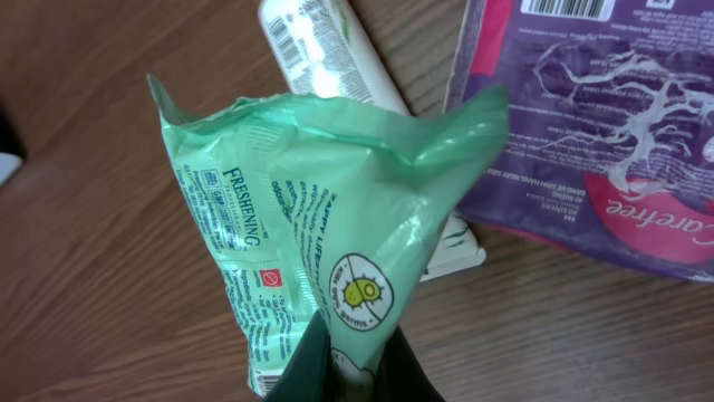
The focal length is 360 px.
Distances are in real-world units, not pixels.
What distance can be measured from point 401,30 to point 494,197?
119 millimetres

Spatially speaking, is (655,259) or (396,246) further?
(655,259)

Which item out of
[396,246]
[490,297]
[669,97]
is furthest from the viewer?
[490,297]

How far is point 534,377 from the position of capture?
0.23 metres

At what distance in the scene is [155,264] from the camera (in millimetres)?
317

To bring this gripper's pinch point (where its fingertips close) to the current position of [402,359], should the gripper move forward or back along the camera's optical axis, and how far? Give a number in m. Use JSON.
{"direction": "back", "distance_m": 0.027}

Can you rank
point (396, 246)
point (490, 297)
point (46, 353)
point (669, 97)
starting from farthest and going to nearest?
point (46, 353) → point (490, 297) → point (669, 97) → point (396, 246)

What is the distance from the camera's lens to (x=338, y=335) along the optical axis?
0.07 m

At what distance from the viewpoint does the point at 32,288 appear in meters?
0.38

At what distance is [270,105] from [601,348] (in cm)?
23.5

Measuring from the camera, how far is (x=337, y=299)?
69 mm

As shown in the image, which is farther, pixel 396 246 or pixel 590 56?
pixel 590 56

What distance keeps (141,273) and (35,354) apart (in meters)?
0.21

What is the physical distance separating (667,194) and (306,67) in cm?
17.1

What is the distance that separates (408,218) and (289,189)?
0.03 meters

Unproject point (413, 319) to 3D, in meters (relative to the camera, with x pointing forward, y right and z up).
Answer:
(0.246, 0.041, -0.082)

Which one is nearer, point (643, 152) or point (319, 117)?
point (319, 117)

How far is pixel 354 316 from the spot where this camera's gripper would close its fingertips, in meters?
0.03

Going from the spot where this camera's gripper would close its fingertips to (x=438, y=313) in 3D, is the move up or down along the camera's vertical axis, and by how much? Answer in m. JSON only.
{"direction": "down", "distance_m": 0.040}

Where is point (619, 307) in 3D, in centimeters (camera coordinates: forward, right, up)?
(20.3, 15.1, -6.1)

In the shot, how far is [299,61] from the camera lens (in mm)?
195

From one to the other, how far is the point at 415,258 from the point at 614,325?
0.21 metres

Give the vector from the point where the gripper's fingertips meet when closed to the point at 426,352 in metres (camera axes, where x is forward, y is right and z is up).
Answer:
(0.151, 0.050, -0.069)

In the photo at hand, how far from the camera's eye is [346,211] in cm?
6.7

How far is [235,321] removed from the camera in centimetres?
29.7

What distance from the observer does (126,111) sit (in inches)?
11.78

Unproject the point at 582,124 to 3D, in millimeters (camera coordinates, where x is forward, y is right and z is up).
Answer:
(144, 92, 30)
